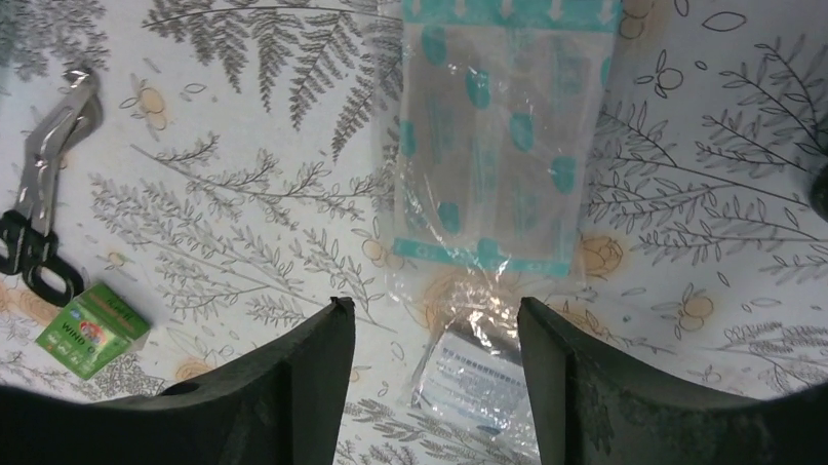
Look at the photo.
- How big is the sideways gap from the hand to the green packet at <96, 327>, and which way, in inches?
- Left 7 in
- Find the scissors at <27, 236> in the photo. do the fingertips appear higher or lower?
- Lower
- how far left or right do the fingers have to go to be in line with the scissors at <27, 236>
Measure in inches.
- Left 8 in
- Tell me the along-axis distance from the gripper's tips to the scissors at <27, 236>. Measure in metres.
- 0.07 m
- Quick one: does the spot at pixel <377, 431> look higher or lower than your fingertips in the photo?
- Lower
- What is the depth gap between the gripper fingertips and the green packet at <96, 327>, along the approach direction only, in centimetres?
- 3 cm
